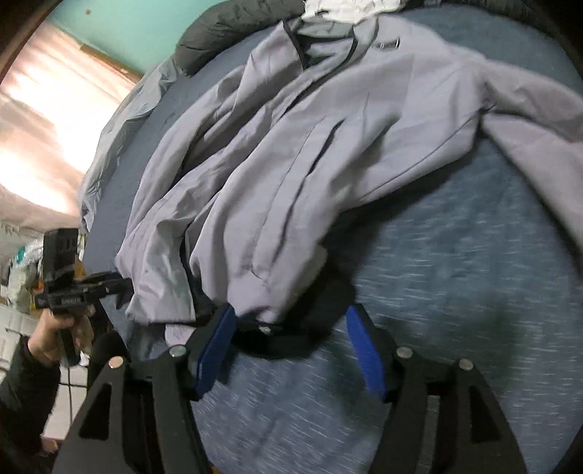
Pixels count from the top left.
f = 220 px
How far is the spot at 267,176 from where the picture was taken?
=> 17.0 cm
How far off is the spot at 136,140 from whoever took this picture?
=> 70.1 cm
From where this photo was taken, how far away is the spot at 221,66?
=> 53.0 cm
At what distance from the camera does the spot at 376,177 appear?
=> 14.9 cm
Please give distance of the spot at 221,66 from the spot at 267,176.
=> 68.6 cm
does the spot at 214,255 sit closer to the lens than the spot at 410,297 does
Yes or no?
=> No
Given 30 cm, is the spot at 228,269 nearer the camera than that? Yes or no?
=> Yes
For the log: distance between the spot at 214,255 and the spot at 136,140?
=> 93.0 cm
